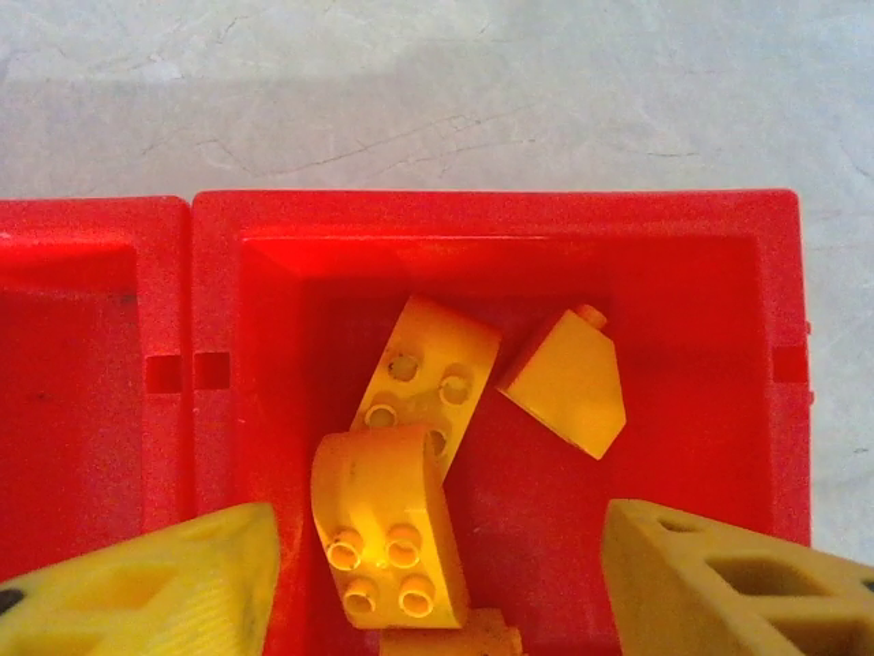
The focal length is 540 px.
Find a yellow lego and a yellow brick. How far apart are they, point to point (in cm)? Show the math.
Yellow lego: pixel (380, 513), depth ≈ 13.9 cm
Yellow brick: pixel (563, 381), depth ≈ 14.6 cm
Offset in the image plane ≈ 5.9 cm
Depth offset = 14.6 - 13.9 = 0.7 cm
Distance = sqrt(offset in the image plane^2 + depth offset^2) = sqrt(5.9^2 + 0.7^2) = 5.9 cm
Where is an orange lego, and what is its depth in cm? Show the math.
Pixel: (489, 625)
Edge pixels: (381, 632), (518, 632)
Span in the image = 518 - 381 = 137 px
Real span ≈ 4.0 cm
Distance = focal length * real span / span in the image = 540 * 4.0 / 137 = 15.8 cm
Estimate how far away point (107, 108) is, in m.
0.182
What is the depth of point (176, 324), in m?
0.101
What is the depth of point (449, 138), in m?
0.183
